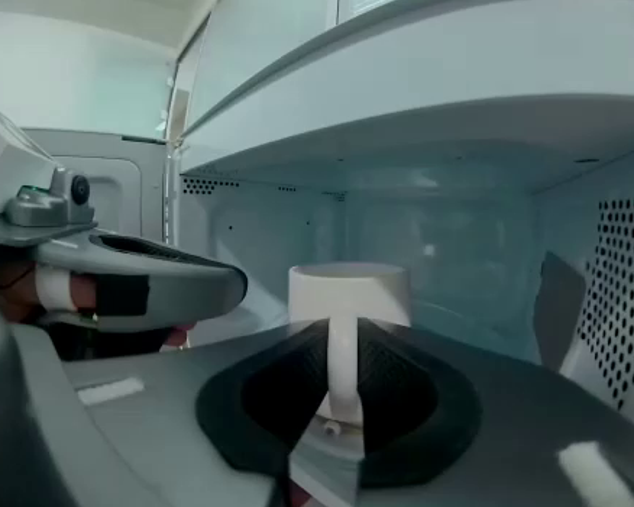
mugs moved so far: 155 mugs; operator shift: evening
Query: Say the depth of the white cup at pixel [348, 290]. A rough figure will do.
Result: 112 millimeters, roughly.
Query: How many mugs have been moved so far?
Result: 155 mugs
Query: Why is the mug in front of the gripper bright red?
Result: It isn't red; the mug is white.
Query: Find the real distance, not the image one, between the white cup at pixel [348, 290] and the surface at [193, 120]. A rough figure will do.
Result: Best guess: 1494 millimeters.
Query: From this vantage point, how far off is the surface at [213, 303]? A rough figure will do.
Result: Depth: 106 millimeters.
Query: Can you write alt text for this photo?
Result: A gripper with dark fingertips reaches for the handle of a white mug inside a microwave.
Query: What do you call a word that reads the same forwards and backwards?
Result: It is called a palindrome, and "level" is an example.
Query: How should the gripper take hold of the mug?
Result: Close the jaws gently around its handle and keep the mug upright in case there is something in it.
